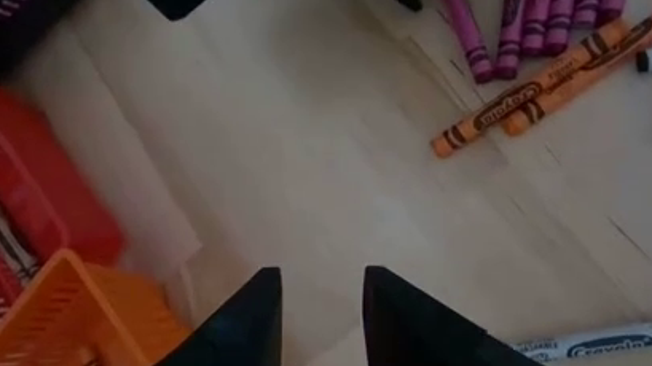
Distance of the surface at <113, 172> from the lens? approx. 28.9 cm
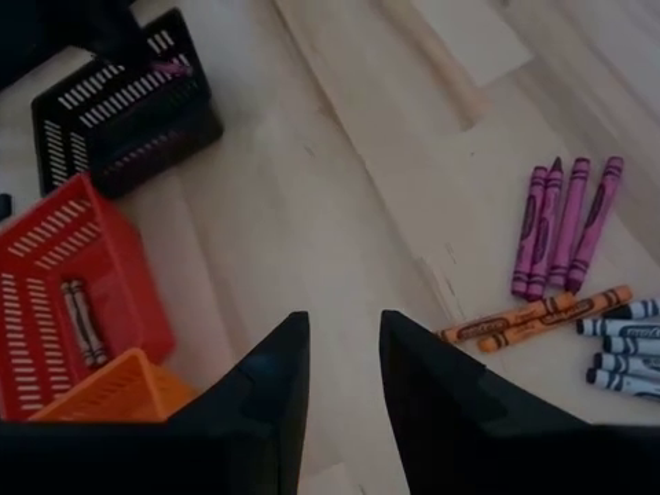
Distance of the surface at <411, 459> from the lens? approx. 8.4 cm
